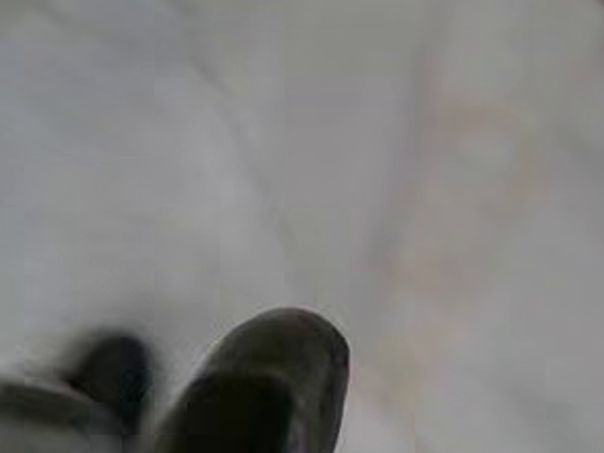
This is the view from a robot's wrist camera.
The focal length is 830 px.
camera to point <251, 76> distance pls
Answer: Roughly 67 centimeters.
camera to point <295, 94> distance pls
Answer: Roughly 67 centimeters.
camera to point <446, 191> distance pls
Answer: Roughly 69 centimeters.
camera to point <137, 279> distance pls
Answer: Roughly 66 centimeters.
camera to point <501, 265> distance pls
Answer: Roughly 69 centimeters.
